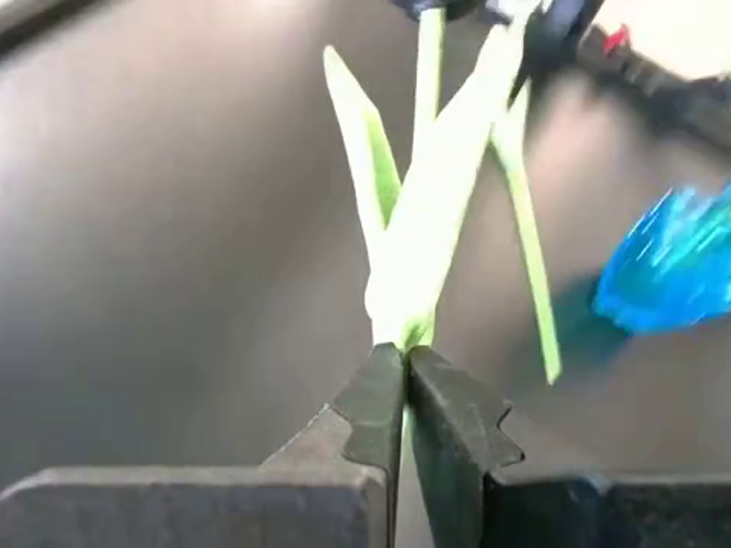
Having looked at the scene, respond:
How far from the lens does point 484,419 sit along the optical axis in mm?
70

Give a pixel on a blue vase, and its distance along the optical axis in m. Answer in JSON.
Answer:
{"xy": [673, 275], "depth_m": 0.328}

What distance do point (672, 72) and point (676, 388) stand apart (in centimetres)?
33.3

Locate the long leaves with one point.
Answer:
(359, 138)

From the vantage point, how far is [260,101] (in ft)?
1.370

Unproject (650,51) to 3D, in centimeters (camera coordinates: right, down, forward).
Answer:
(30.0, -23.5, 52.1)

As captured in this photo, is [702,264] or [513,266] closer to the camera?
[702,264]

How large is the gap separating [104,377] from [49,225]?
0.117 meters

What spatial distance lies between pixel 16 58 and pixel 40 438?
301 mm

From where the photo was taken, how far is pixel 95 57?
0.404 metres

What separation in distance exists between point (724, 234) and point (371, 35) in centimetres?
34.7

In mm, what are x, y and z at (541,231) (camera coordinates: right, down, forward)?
(147, -36, 417)

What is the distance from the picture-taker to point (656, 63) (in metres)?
0.515

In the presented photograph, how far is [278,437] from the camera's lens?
30.3 cm

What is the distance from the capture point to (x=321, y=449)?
0.201ft

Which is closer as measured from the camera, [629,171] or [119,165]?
[119,165]

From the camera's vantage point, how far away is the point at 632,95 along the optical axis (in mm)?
521

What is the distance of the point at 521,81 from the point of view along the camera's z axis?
495 mm

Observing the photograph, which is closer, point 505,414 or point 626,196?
point 505,414
